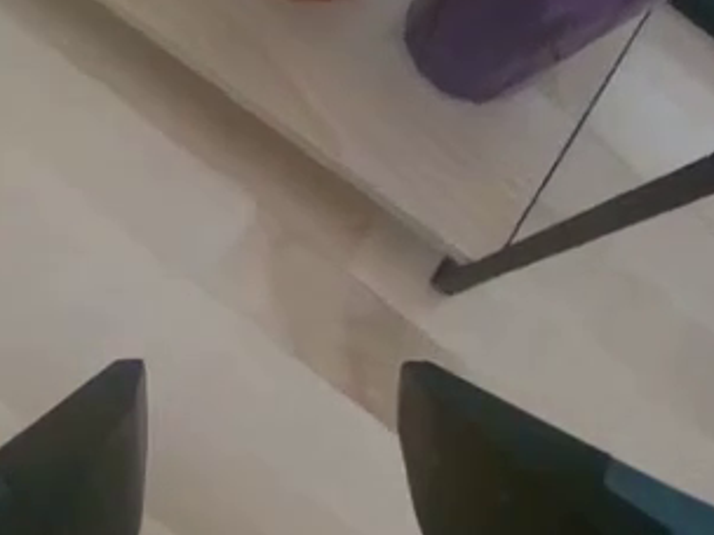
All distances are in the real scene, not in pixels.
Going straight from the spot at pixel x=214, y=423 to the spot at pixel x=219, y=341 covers 37 mm.
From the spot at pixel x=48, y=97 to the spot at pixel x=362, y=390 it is 200 mm.
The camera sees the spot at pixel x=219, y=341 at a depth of 337 mm.
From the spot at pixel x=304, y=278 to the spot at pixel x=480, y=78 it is 116 mm.
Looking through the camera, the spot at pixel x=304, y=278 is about 357 mm away.
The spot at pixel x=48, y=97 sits 336 mm from the camera.
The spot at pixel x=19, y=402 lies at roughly 304 mm from the camera.
